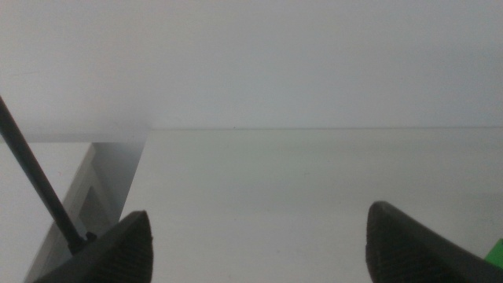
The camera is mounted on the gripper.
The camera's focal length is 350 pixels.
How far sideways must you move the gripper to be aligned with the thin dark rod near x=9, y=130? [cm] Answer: 26.4 cm to the left
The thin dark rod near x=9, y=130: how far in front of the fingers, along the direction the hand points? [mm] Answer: 266 mm
